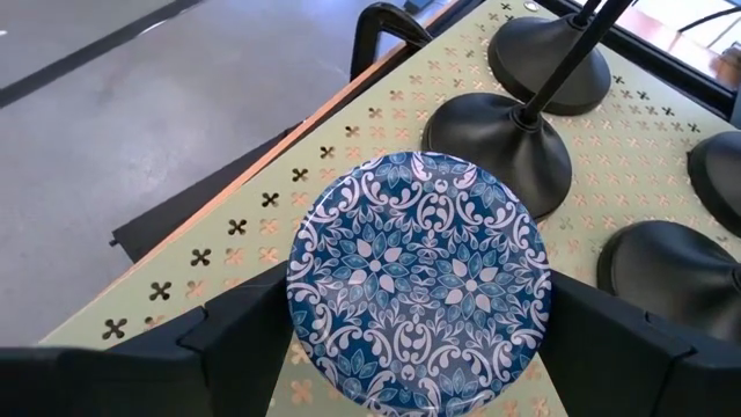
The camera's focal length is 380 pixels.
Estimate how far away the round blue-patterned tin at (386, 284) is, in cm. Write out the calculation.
True size ~ 5.8 cm
Endpoints: (287, 284), (550, 284)
Size in pixels = 550 - 287 = 263 px
Depth = focal length * true size / size in pixels = 380 * 5.8 / 263 = 8.4 cm
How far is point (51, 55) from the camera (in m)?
1.34
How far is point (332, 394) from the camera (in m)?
0.12
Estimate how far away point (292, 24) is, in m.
1.64
